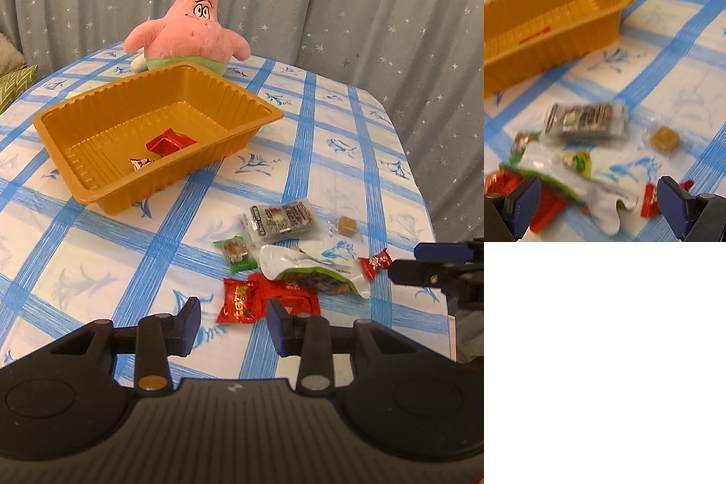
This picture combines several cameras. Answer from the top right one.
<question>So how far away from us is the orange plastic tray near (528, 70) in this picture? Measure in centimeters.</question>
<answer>37.6cm</answer>
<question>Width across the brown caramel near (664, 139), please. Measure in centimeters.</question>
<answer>2.5cm</answer>
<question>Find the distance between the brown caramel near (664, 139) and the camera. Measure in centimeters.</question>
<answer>25.4cm</answer>
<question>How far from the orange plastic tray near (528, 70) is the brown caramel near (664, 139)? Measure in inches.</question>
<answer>8.1in</answer>
